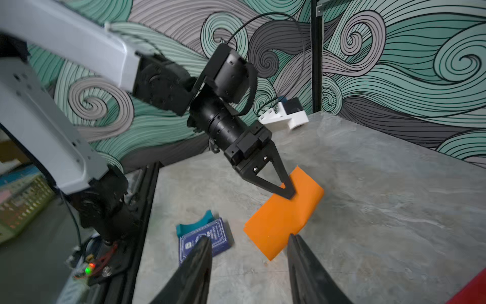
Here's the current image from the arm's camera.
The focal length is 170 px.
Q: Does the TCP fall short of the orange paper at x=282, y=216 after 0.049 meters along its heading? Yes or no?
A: Yes.
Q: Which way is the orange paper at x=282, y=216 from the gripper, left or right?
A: Right.
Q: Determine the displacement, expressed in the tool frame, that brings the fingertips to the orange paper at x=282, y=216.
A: 0.047 meters right, 0.093 meters down, 0.109 meters forward.
